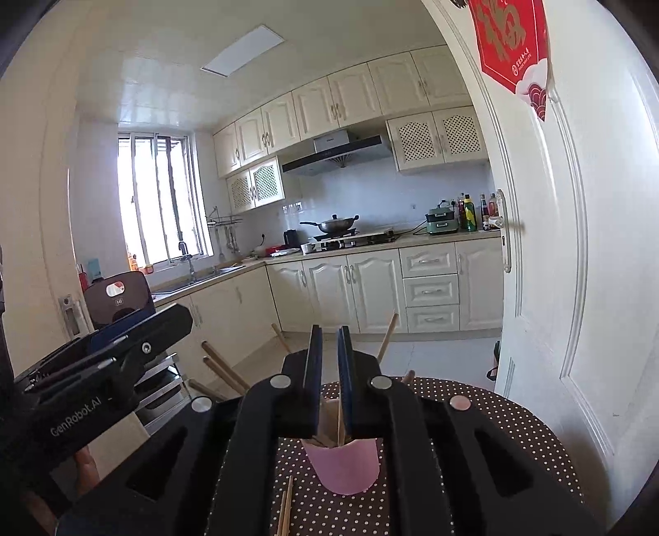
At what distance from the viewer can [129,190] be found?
157.9cm

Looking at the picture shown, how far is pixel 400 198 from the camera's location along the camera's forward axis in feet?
6.66

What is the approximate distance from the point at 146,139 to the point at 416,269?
2.57m

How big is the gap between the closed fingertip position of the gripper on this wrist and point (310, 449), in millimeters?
153

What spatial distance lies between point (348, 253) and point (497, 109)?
1.46 metres

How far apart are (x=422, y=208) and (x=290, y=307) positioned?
140.4 cm

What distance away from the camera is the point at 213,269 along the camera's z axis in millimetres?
2218

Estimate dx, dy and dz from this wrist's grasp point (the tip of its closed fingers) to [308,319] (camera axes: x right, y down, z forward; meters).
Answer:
(-0.169, 0.394, 2.016)

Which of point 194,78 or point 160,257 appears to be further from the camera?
point 160,257

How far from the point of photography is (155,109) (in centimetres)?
142.3

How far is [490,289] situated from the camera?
4.752 ft

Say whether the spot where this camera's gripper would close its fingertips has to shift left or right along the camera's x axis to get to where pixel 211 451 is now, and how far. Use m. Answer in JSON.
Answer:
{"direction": "left", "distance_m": 0.034}

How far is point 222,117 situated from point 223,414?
2.67m

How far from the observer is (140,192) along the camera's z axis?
1680 mm

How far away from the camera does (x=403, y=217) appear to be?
205.7 cm

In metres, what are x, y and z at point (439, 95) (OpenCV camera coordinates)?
(0.792, -1.243, 1.383)

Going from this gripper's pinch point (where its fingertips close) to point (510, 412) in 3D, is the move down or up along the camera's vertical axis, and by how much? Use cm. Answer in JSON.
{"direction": "down", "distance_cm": 17.1}

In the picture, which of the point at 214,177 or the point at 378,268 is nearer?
the point at 378,268

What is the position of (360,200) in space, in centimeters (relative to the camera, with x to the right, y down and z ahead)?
(27.8, -60.0, 217.5)

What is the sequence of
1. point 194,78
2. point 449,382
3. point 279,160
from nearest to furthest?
point 449,382 < point 194,78 < point 279,160

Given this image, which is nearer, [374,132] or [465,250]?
[465,250]

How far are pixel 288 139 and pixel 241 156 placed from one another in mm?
555

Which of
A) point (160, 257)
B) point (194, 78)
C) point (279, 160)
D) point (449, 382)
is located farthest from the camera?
point (279, 160)

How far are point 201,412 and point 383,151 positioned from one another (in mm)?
2039

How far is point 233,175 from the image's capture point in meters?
2.40

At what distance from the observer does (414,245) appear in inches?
63.72

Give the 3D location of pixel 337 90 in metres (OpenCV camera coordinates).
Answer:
(0.075, -1.412, 1.667)
